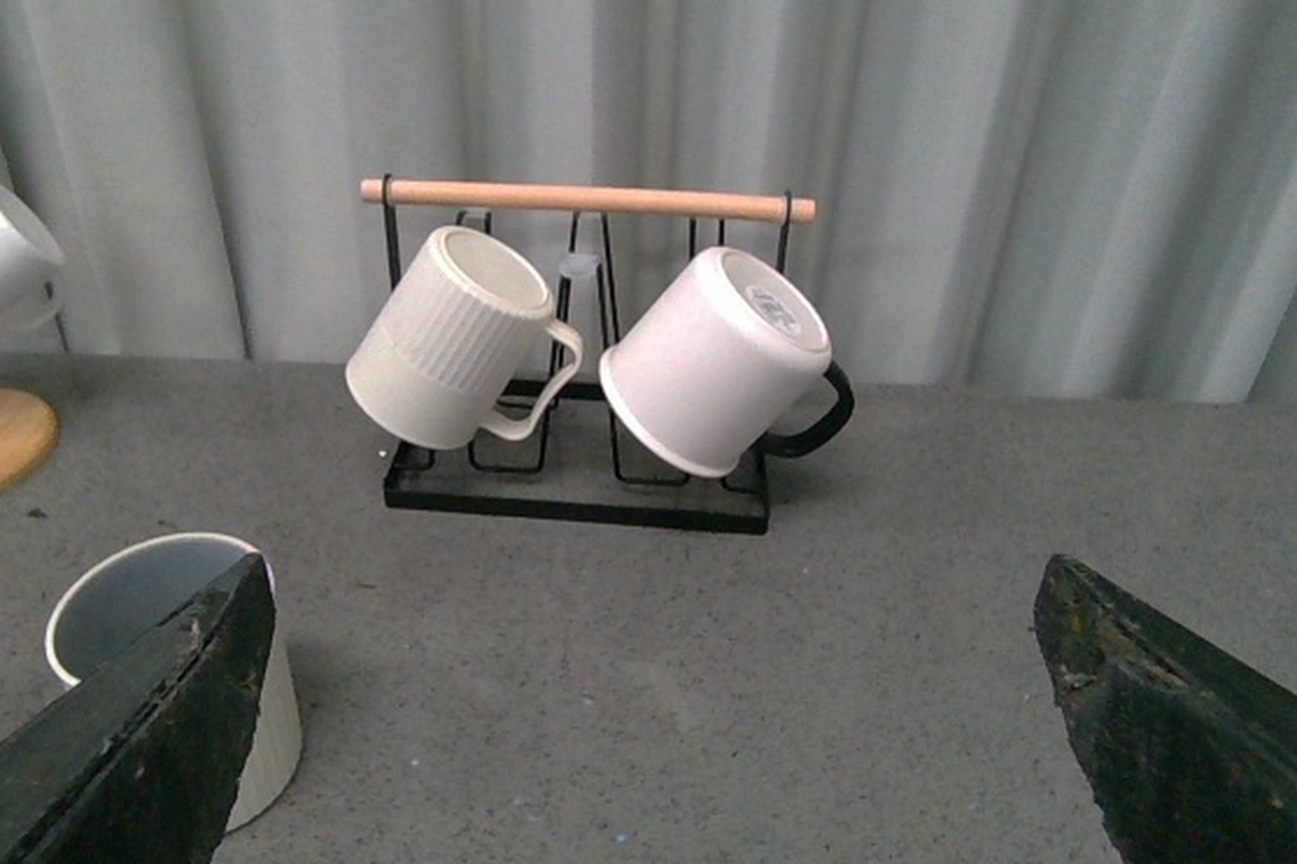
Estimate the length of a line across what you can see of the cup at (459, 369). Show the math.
Real size ~ 11.5 cm
Edge pixels: (413, 441), (528, 263)
Size in pixels = sqrt((528 - 413)**2 + (441 - 263)**2) = 212 px
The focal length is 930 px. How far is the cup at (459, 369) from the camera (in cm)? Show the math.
Depth = focal length * real size / size in pixels = 930 * 11.5 / 212 = 50.4 cm
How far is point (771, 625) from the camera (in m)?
0.473
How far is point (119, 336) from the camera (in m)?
0.701
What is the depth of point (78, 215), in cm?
64.6
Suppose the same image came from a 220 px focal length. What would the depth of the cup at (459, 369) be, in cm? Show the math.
Depth = focal length * real size / size in pixels = 220 * 11.5 / 212 = 11.9 cm
